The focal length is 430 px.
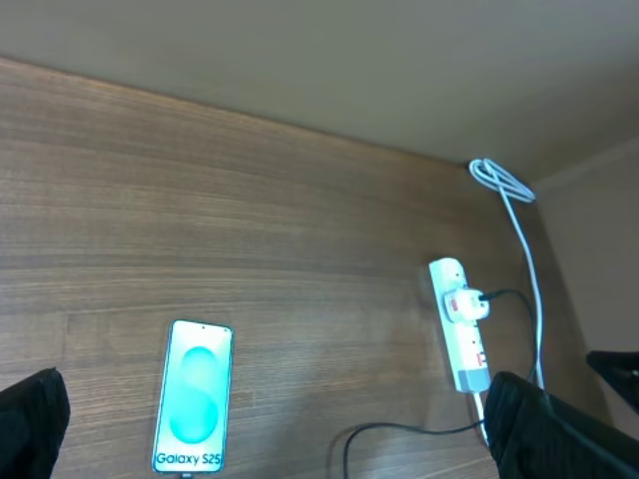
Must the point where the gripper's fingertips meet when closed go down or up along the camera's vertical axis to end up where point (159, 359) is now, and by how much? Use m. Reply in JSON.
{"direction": "down", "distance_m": 0.088}

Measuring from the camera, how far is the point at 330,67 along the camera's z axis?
1.807ft

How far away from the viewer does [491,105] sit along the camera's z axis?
695 millimetres

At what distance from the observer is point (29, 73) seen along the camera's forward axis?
0.448 metres

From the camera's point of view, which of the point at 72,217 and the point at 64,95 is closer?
the point at 72,217

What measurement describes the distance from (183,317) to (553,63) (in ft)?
1.952

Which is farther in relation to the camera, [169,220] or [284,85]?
[284,85]

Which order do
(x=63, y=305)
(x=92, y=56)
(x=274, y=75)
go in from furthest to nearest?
(x=274, y=75), (x=92, y=56), (x=63, y=305)

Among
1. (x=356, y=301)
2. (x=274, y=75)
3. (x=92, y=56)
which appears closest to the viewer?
(x=92, y=56)

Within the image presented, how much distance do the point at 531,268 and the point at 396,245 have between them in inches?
14.24

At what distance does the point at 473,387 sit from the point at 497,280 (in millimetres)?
238

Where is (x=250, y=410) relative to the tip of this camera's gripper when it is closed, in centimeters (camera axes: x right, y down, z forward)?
(-6.6, 15.1, 36.7)

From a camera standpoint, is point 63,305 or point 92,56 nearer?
point 63,305

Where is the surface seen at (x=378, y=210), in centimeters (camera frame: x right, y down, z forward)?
(9.2, -4.5, 69.4)

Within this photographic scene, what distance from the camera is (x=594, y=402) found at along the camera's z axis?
0.852 meters

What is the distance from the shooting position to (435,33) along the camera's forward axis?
0.526m

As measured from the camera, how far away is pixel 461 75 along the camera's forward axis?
24.00 inches

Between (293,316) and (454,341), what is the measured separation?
0.907 ft

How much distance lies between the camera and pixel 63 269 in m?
0.401

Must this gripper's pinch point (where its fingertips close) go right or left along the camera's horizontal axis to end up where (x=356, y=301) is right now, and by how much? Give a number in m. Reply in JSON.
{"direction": "right", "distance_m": 0.058}

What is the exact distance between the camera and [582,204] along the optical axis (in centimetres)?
93.2

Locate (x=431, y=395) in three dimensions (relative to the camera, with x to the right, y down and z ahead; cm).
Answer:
(15.7, 22.0, 62.0)

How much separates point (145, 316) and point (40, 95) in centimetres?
27.0

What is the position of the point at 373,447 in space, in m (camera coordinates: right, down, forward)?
(0.065, 0.256, 0.535)

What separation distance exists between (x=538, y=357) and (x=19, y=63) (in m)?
0.893

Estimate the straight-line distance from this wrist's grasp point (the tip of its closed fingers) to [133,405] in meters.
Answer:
0.367

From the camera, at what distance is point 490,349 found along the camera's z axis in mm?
730
